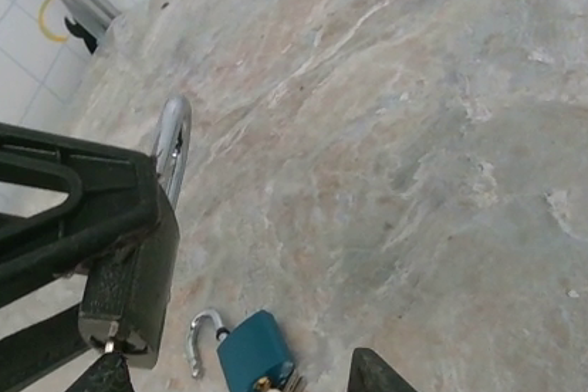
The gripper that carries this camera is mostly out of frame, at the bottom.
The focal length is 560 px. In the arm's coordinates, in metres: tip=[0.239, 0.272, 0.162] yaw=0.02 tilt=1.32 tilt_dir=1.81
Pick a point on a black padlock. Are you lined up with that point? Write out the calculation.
Black padlock: at (132, 289)
Going straight down, the gripper lands: below the picture
Error right in the picture ≈ -0.007 m
Error up in the picture ≈ 0.011 m
Picture right, in the arm's axes = (cos(yaw), sin(yaw)) = (cos(0.02), sin(0.02)) = (1.000, 0.020)
Picture up, in the arm's axes = (-sin(yaw), cos(yaw)) = (-0.020, 1.000)
Move = error right × picture right + error up × picture up = -0.007 × (1.000, 0.020) + 0.011 × (-0.020, 1.000) = (-0.007, 0.011) m
Target = tip + move = (0.239, 0.272) + (-0.007, 0.011) = (0.232, 0.283) m
Length of the move = √((-0.007)² + 0.011²) = 0.013 m
Lined up (within 0.02 m)? 0.013 < 0.02, so yes
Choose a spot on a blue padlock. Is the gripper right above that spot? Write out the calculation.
Blue padlock: at (253, 354)
Going straight down, the gripper lands: below the picture
Error right in the picture ≈ -0.101 m
Error up in the picture ≈ 0.092 m
Picture right, in the arm's axes = (cos(yaw), sin(yaw)) = (cos(0.02), sin(0.02)) = (1.000, 0.020)
Picture up, in the arm's axes = (-sin(yaw), cos(yaw)) = (-0.020, 1.000)
Move = error right × picture right + error up × picture up = -0.101 × (1.000, 0.020) + 0.092 × (-0.020, 1.000) = (-0.103, 0.090) m
Target = tip + move = (0.239, 0.272) + (-0.103, 0.090) = (0.136, 0.362) m
Length of the move = √((-0.103)² + 0.090²) = 0.137 m
Lined up (within 0.02 m)? 0.137 ≥ 0.02, so no
